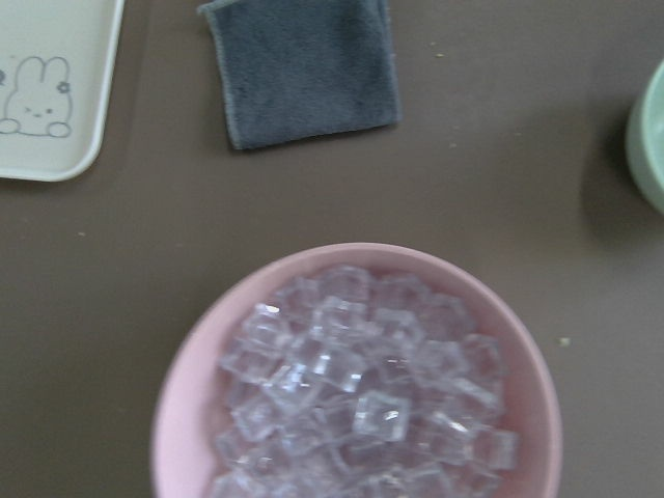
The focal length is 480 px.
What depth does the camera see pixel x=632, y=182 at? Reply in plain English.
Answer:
Maybe 336mm.
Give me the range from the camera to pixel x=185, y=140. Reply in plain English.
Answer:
About 360mm from the camera.
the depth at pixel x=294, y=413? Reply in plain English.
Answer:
About 270mm.
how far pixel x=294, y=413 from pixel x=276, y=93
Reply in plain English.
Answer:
Just about 219mm.
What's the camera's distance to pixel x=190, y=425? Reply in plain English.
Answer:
Estimated at 261mm.
